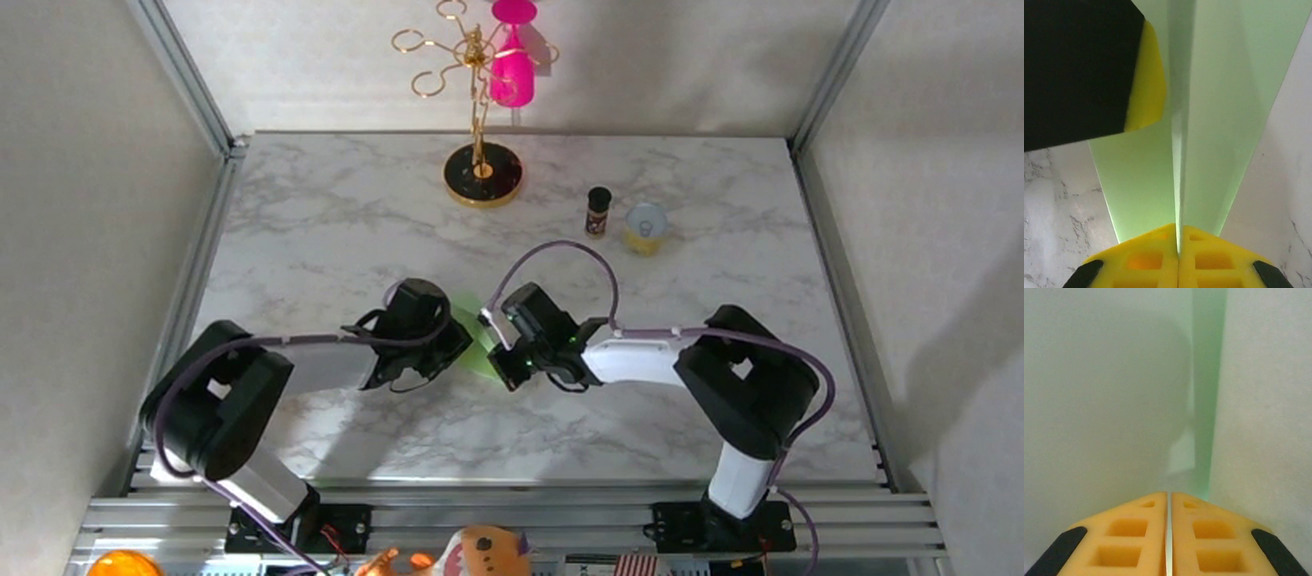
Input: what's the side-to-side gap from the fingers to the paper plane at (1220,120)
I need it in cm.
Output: The lateral shift required before the jaws line up with the paper plane at (1220,120) is 1.9 centimetres right.
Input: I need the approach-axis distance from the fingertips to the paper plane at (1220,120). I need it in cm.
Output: Along where the gripper points, the separation between its tips and the paper plane at (1220,120) is 3.6 centimetres.
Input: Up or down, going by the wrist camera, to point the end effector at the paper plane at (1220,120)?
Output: The gripper, to aim squarely at the paper plane at (1220,120), must move in the image up.
